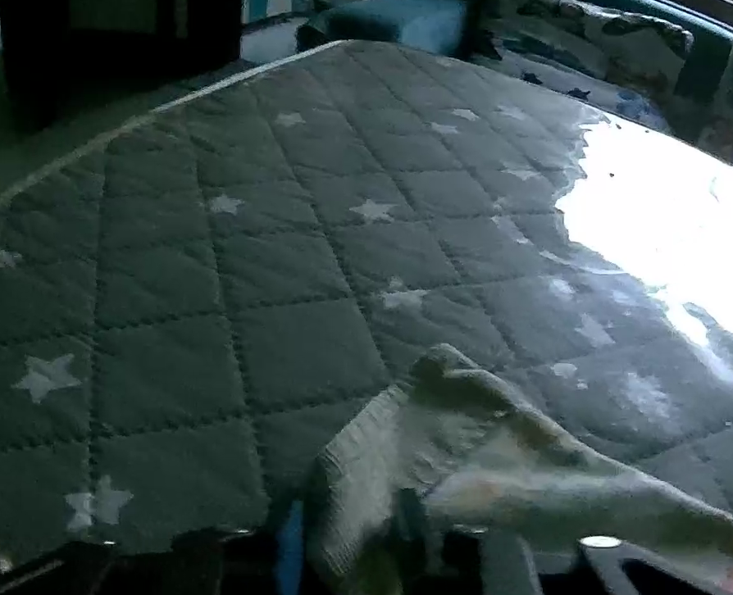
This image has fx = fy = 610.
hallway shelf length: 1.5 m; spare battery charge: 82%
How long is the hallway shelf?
The hallway shelf is 1.5 m long.
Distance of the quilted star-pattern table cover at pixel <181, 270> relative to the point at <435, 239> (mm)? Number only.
124
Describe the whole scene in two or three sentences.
A quilted cover with pale stars fills most of the view, and a light cloth lies bunched up near the gripper at the bottom. Bright light washes out the right side of the cover. Behind it, the background is dim, with some patterned fabric at the upper right.
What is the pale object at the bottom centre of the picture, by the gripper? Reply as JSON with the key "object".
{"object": "cloth"}
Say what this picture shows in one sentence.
A gripper is at a pale piece of cloth on a dark quilted surface printed with light stars.
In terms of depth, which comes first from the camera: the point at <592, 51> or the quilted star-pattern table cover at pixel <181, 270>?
quilted star-pattern table cover at pixel <181, 270>
